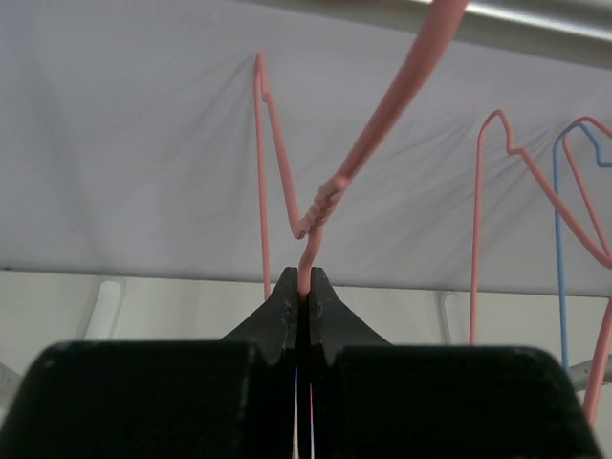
The camera is separated from the spot at column 350, row 284 by 64.0 centimetres.
The spot at column 516, row 262 has a depth from the camera of 61.2 centimetres.
The spot at column 428, row 182 has a depth from the camera of 42.7 centimetres.
The spot at column 516, row 262 lies at a distance from the spot at column 393, row 271 of about 20.5 centimetres.
Relative to the camera, the spot at column 84, row 322 sits at a depth of 51.7 centimetres.
Seen from the camera, the spot at column 529, row 215 lies at a depth of 49.7 centimetres.
